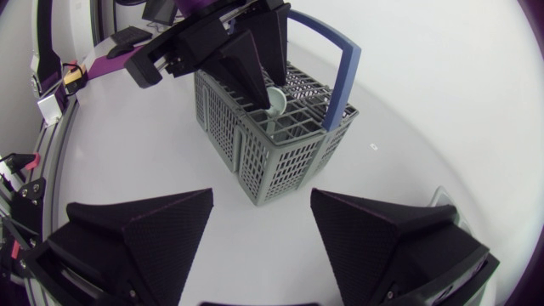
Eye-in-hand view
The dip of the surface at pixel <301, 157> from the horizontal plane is 88 degrees.
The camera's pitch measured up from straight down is 44 degrees.
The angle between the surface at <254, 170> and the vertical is 2 degrees.
